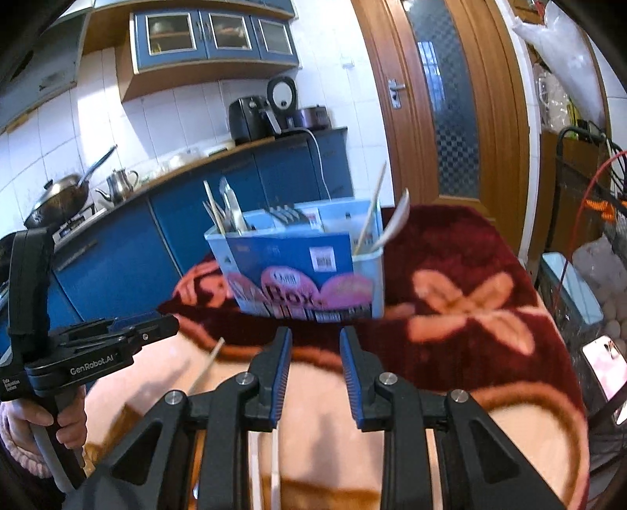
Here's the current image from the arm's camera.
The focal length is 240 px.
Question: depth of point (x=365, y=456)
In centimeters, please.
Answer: Around 13.1 cm.

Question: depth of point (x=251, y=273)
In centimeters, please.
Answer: Around 23.9 cm.

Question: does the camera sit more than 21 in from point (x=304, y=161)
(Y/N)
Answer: Y.

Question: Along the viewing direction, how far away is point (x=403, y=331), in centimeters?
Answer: Around 21.9 cm.

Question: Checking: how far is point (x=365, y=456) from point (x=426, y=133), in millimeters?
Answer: Around 1425 mm.

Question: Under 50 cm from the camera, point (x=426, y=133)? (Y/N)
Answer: N.

